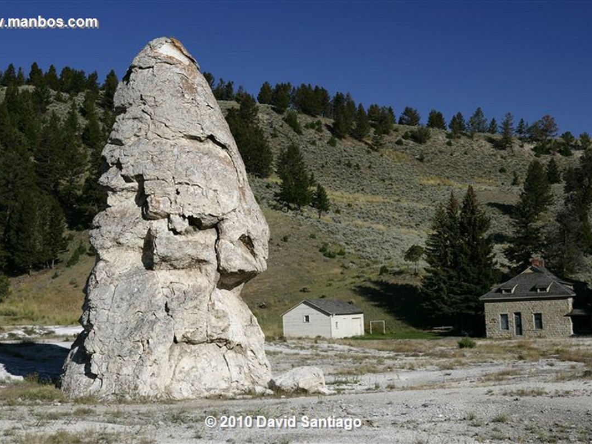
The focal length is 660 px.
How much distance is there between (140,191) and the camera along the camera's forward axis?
65.4 feet

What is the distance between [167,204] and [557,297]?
34571 mm

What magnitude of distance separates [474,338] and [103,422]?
37.9 m

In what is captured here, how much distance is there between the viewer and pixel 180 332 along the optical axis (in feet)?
59.3

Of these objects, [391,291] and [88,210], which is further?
[88,210]

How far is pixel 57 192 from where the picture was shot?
75.5m

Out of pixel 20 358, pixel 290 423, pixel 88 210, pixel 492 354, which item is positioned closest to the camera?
pixel 290 423

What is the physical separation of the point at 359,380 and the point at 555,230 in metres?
58.4

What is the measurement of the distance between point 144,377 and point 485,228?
43778 mm

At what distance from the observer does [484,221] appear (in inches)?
2226

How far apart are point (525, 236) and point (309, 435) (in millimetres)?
53640

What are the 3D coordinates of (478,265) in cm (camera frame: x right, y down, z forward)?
(1487, 357, 5415)

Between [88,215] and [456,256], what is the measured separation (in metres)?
40.6

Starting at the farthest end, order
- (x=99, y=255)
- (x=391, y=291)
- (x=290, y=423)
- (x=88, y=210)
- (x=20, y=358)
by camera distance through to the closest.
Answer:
(x=88, y=210) > (x=391, y=291) > (x=20, y=358) > (x=99, y=255) > (x=290, y=423)

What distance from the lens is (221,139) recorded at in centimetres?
2076

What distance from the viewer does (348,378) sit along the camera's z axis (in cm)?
2345

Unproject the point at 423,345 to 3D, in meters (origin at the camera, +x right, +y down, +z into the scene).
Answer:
(7.44, 7.17, 38.72)

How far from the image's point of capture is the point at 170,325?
17.9m

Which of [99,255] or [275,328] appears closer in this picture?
[99,255]

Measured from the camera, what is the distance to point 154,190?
1923 centimetres

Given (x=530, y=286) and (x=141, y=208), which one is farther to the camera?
(x=530, y=286)

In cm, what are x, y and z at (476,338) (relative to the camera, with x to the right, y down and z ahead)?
(1264, 820, 4661)

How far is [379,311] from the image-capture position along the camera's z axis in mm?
54523
